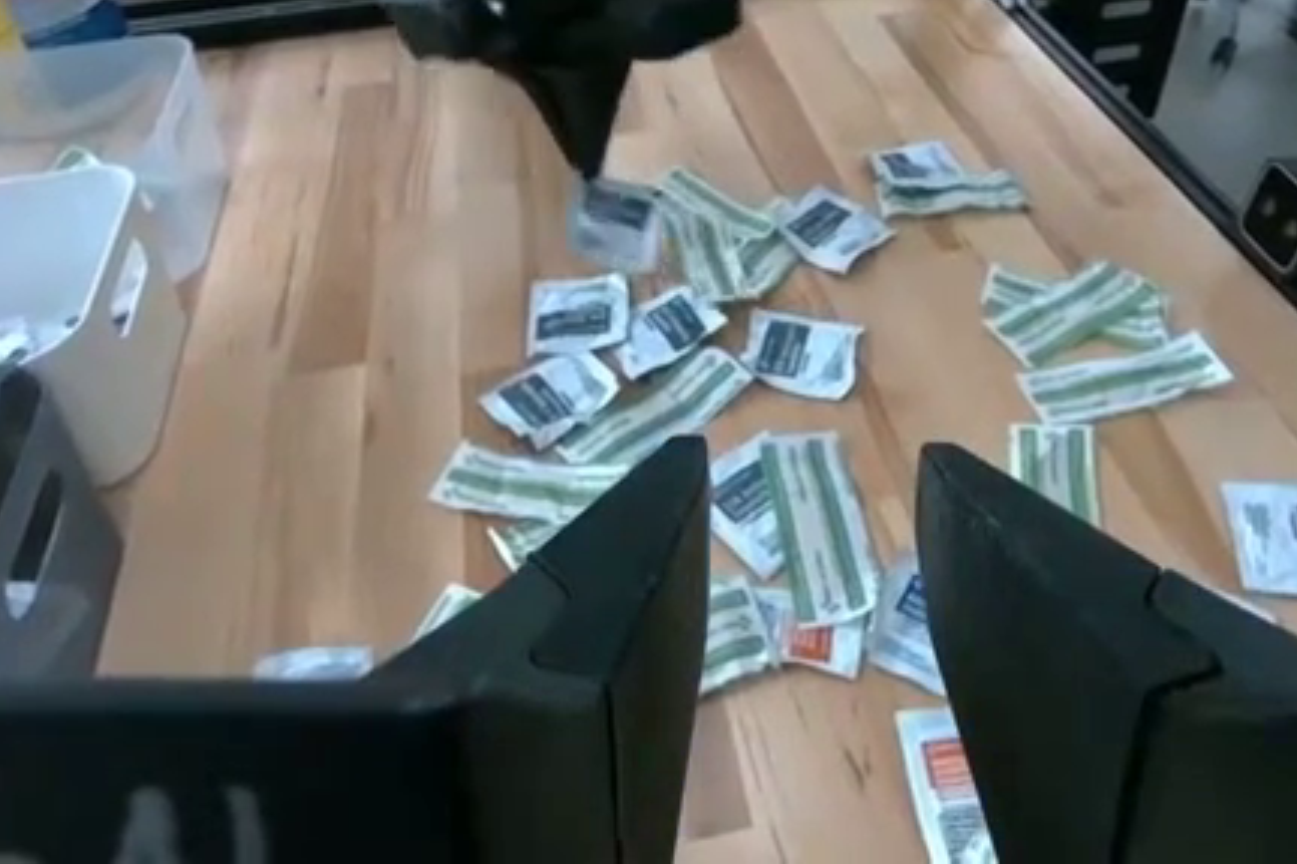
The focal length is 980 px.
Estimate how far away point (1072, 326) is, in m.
0.468
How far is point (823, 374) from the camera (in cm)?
44.9
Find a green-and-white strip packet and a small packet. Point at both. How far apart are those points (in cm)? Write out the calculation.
Green-and-white strip packet: at (705, 383), depth ~ 44.5 cm
Small packet: at (798, 356), depth ~ 45.7 cm
Difference across the image ~ 4.5 cm
Depth difference = 45.7 - 44.5 = 1.2 cm
Total distance = sqrt(difference across the image**2 + depth difference**2) = sqrt(4.5**2 + 1.2**2) = 4.7 cm
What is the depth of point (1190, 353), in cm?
44.8
